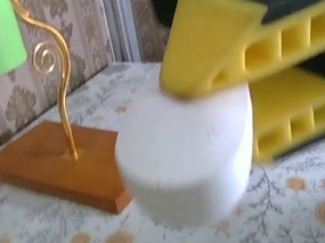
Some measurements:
> 7cm wide hole, the charging case near (181,159) pass or not
(yes/no)
Yes.
> The charging case near (181,159) — depth? No need to be exact. Use a full sentence.
The charging case near (181,159) sits 12cm from the camera.
